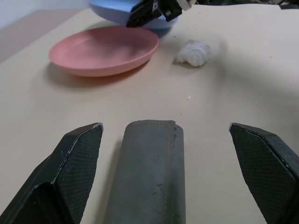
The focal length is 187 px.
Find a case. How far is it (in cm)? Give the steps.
Position in the image: (151, 173)
Endpoints: (115, 171), (184, 171)
Apparent span = 184 − 115 = 69 px
True span ≈ 6.1 cm
Distance = focal length × true span / apparent span = 187 × 6.1 / 69 = 16.5 cm
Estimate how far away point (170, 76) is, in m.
0.299
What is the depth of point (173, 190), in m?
0.147
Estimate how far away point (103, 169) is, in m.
0.187
